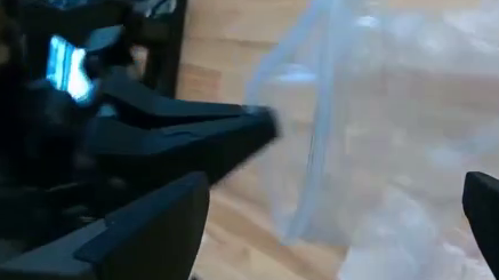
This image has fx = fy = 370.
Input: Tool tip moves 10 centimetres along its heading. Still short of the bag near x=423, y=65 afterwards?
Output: Yep.
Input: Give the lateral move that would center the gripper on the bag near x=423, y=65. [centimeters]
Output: right by 10.1
